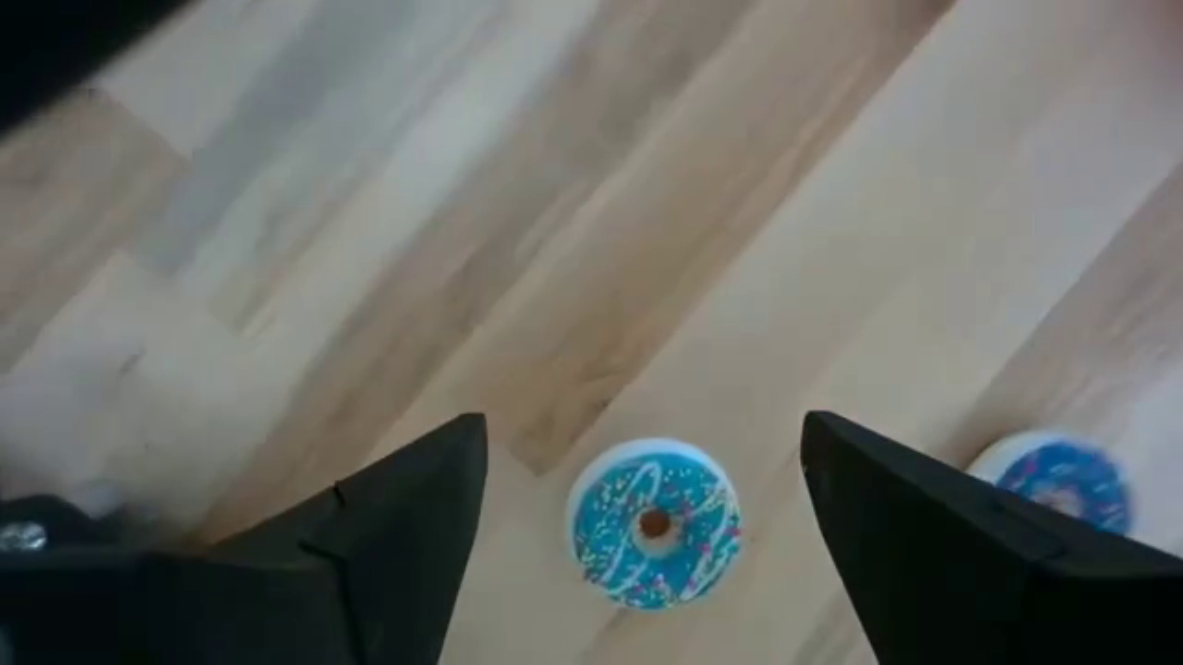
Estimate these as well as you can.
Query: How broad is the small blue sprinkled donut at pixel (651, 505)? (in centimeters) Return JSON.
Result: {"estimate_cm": 4.7}
